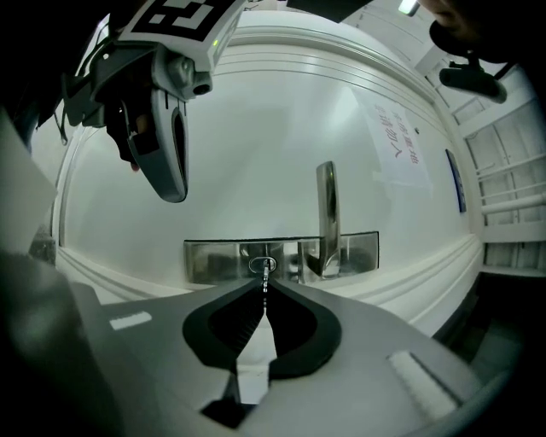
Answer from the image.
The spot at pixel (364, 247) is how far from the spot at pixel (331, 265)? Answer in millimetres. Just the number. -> 113
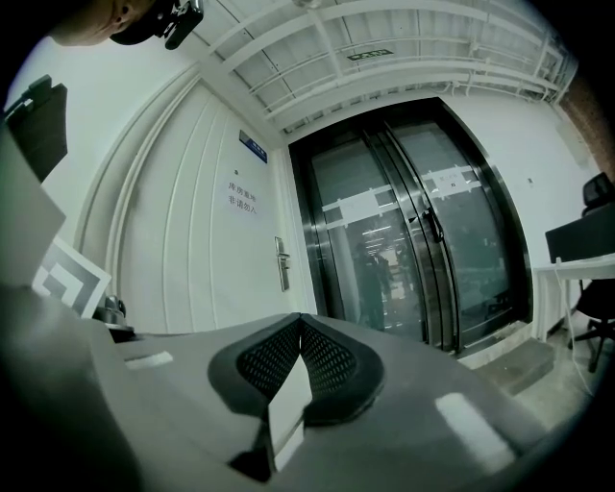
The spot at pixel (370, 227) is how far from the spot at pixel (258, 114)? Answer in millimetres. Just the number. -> 1397
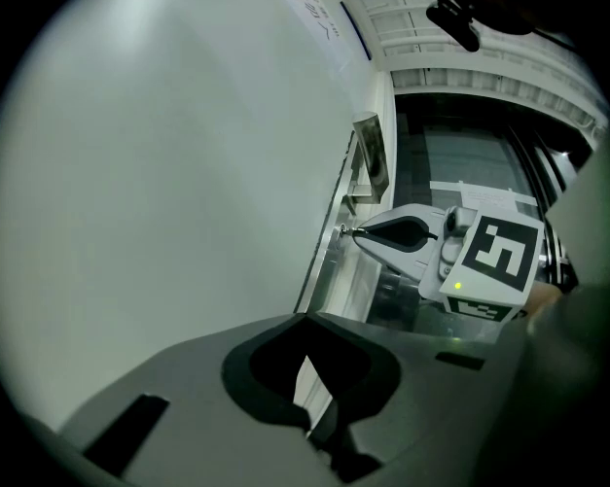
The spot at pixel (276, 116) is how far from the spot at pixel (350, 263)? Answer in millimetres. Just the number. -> 225
